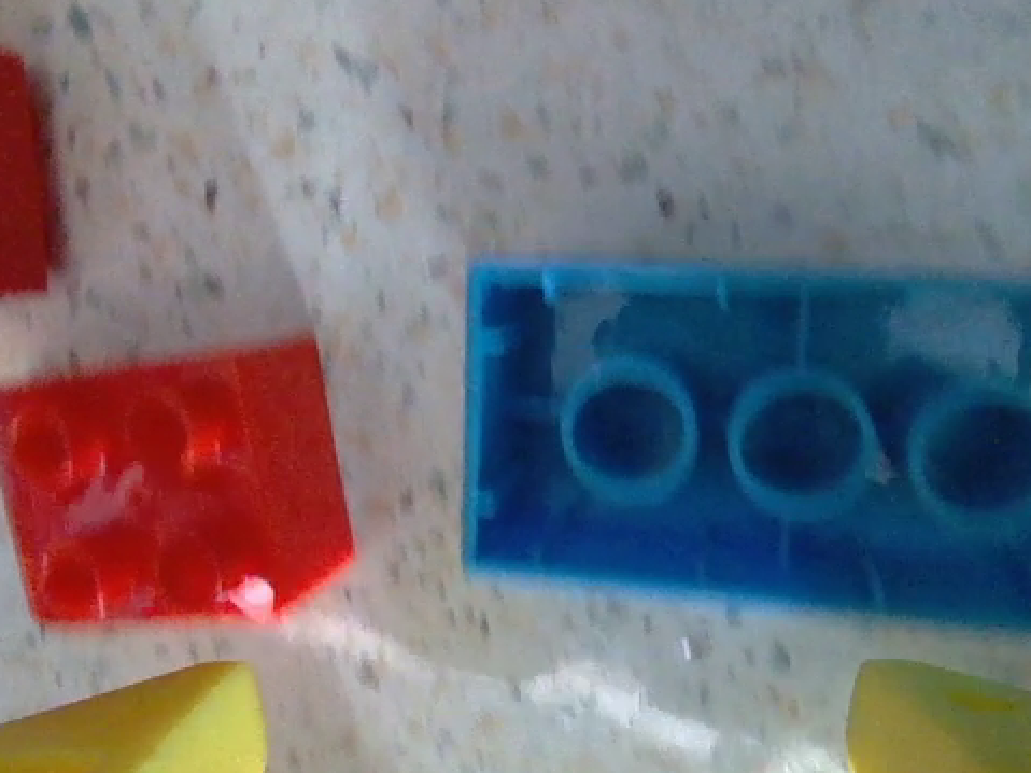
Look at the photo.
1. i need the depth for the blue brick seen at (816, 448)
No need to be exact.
approximately 8 centimetres
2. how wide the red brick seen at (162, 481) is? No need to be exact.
approximately 4 centimetres
